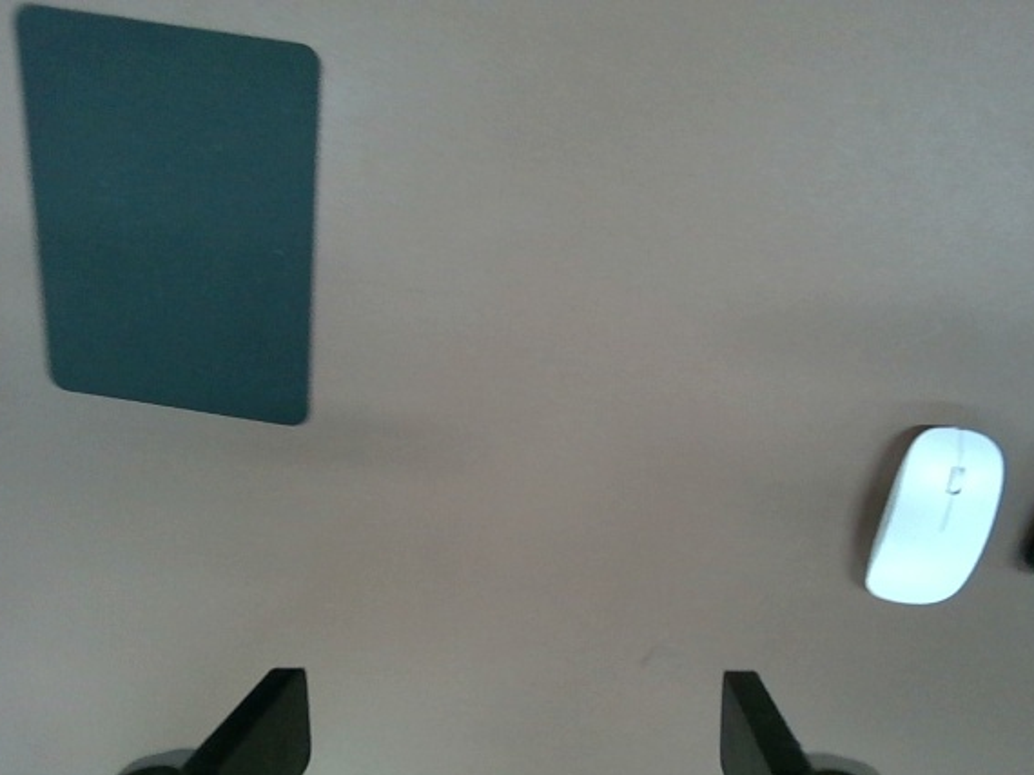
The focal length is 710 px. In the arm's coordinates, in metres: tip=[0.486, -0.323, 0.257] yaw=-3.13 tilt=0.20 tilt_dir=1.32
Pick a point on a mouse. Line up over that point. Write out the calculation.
Mouse: at (938, 518)
Spot straight below the gripper: (564, 423)
Gap right in the picture: about 0.212 m
Gap up in the picture: about -0.050 m
Picture right, in the arm's axes = (cos(yaw), sin(yaw)) = (cos(-3.13), sin(-3.13)) = (-1.000, -0.012)
Picture up, in the arm's axes = (-sin(yaw), cos(yaw)) = (0.012, -1.000)
Move = gap right * picture right + gap up * picture up = 0.212 * (-1.000, -0.012) + (-0.050) * (0.012, -1.000) = (-0.213, 0.047) m
Goal = tip + move = (0.486, -0.323) + (-0.213, 0.047) = (0.273, -0.276) m
Length of the move = sqrt((-0.213)^2 + 0.047^2) = 0.218 m
Lined up to begin with (within 0.02 m)? 0.218 >= 0.02, so no
